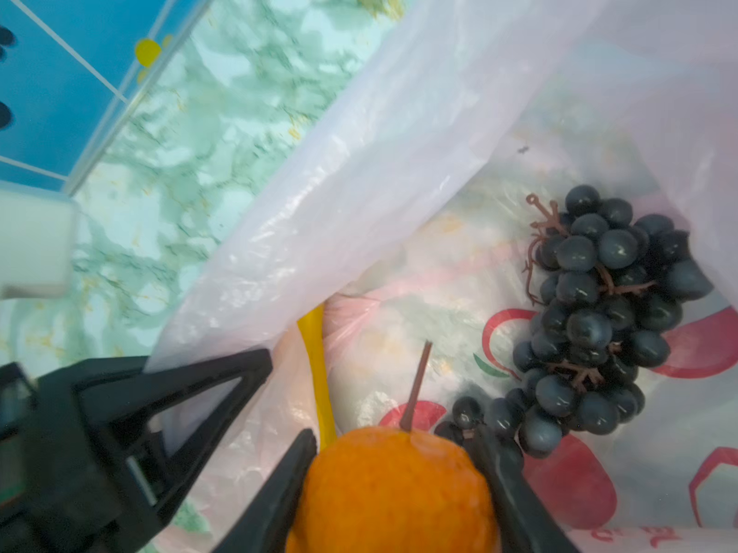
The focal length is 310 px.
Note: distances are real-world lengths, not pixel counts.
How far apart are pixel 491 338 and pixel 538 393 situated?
4.9cm

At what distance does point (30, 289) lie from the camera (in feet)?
0.331

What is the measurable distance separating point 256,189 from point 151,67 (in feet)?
0.654

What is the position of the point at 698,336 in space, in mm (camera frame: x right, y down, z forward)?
(199, 34, 179)

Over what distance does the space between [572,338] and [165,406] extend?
187 millimetres

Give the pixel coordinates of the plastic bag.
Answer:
(401, 168)

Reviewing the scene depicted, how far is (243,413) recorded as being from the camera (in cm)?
17.4

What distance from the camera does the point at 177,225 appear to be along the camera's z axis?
0.274 meters

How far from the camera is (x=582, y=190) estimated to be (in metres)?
0.179

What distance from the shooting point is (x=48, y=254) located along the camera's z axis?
10.1 centimetres

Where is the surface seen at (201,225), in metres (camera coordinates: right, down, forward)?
(-0.142, -0.041, 0.269)

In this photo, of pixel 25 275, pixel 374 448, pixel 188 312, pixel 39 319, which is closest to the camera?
pixel 374 448

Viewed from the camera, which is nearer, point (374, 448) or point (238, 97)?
point (374, 448)

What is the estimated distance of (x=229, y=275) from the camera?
12.2 cm

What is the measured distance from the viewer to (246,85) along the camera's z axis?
0.923ft

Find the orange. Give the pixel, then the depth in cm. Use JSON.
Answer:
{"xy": [392, 492], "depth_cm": 6.6}

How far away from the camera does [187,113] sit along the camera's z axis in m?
0.292

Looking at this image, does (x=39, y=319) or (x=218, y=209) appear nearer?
(x=218, y=209)
